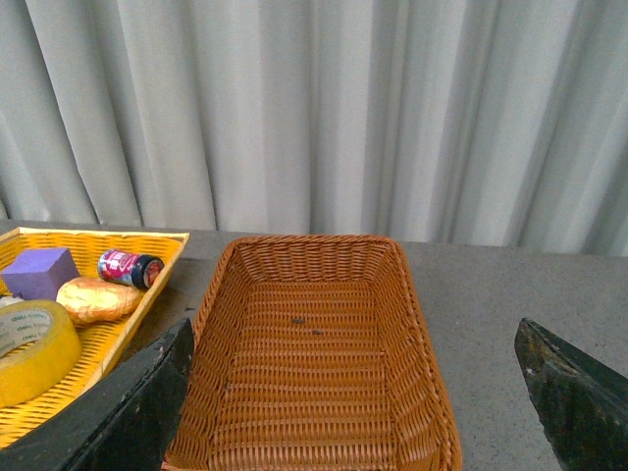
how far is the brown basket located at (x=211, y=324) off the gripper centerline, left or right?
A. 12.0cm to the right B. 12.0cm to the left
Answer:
B
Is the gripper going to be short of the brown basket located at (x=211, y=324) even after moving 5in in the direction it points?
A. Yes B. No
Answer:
A
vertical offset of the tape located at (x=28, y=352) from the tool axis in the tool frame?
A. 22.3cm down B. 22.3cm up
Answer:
A
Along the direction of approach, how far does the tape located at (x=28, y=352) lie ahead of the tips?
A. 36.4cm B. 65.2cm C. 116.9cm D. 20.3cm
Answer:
D
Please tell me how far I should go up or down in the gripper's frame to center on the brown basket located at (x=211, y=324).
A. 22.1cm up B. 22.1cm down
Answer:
B
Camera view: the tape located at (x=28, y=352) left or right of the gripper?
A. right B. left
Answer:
B
